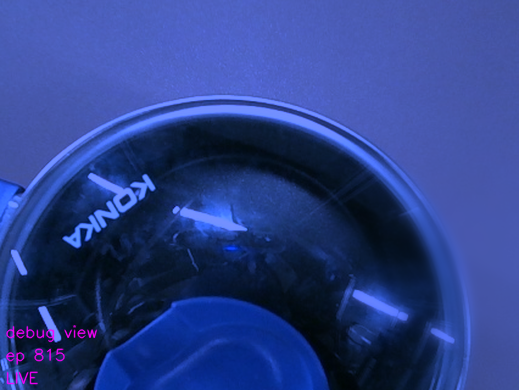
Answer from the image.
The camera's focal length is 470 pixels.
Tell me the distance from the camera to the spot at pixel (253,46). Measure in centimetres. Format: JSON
{"result_cm": 24.9}

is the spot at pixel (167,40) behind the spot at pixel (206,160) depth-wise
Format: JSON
{"result": true}

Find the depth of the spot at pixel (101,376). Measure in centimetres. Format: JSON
{"result_cm": 11.7}

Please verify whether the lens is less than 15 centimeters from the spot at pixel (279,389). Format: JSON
{"result": true}

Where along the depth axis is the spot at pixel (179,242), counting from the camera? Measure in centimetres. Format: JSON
{"result_cm": 16.4}

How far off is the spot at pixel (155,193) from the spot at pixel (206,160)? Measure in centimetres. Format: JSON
{"result_cm": 2.1}

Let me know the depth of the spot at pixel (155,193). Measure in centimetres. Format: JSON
{"result_cm": 16.5}

